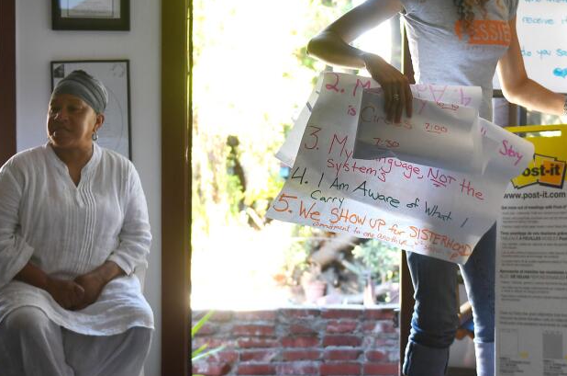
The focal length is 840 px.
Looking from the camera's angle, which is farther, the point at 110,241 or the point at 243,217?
the point at 243,217

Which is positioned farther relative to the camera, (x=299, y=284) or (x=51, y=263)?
(x=299, y=284)

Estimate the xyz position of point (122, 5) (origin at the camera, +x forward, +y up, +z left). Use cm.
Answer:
(319, 69, 60)

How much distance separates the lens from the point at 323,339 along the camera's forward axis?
4558mm

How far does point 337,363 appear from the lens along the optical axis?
4.43 metres

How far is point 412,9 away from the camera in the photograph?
2.08 m

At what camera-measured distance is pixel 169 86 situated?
10.5 feet

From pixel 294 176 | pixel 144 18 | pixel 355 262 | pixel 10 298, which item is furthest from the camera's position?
pixel 355 262

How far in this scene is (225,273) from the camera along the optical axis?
5980 mm

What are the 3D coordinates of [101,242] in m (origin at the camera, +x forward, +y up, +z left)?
(2.85, -0.18, 0.60)

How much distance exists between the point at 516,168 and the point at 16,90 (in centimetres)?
205

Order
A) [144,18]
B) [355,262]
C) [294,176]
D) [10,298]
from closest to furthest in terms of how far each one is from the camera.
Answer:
1. [294,176]
2. [10,298]
3. [144,18]
4. [355,262]

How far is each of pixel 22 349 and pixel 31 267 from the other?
0.90ft

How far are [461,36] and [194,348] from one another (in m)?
3.18

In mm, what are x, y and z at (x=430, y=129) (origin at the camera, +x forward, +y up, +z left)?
(1939, 137, -343)

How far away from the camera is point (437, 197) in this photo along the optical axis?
6.65 ft

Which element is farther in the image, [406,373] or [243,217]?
[243,217]

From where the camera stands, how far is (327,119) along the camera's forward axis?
1.98 meters

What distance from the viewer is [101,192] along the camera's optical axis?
113 inches

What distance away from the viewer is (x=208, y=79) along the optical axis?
630 cm

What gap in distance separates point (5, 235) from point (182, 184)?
2.40 feet

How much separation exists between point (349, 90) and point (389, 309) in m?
2.79

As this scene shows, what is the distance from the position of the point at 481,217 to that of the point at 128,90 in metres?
1.67
